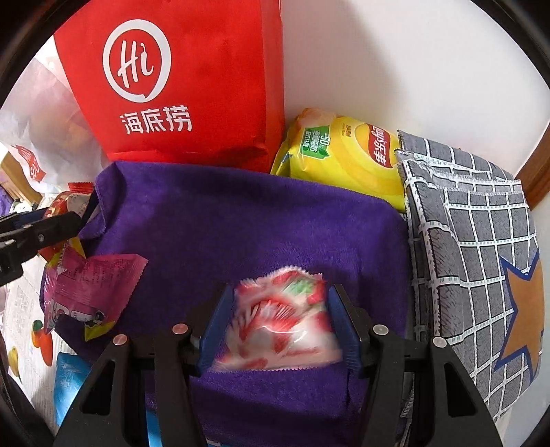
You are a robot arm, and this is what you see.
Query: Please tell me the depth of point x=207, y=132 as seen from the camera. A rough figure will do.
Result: ~157 millimeters
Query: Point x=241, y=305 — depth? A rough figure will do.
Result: ~121 millimeters
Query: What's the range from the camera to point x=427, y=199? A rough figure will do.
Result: ~136 millimeters
